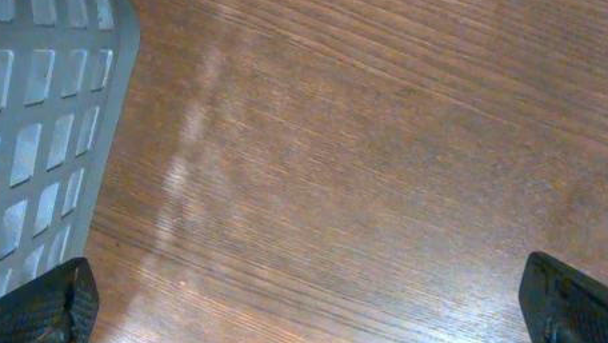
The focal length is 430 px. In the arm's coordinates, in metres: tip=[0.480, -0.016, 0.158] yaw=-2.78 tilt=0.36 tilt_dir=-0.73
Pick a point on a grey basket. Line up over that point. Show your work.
Grey basket: pixel (12, 24)
Spot straight below the gripper: (356, 146)
Error right in the picture ~ -0.116 m
Error up in the picture ~ 0.061 m
Picture right, in the arm's axes = (cos(yaw), sin(yaw)) = (cos(-2.78), sin(-2.78)) = (-0.935, -0.354)
Picture up, in the arm's axes = (-sin(yaw), cos(yaw)) = (0.354, -0.935)
Move = error right * picture right + error up * picture up = -0.116 * (-0.935, -0.354) + 0.061 * (0.354, -0.935) = (0.130, -0.016) m
Target = tip + move = (0.480, -0.016) + (0.130, -0.016) = (0.610, -0.032) m
Length of the move = sqrt(0.130**2 + (-0.016)**2) = 0.131 m
Lined up to begin with (within 0.02 m)? 0.131 >= 0.02, so no
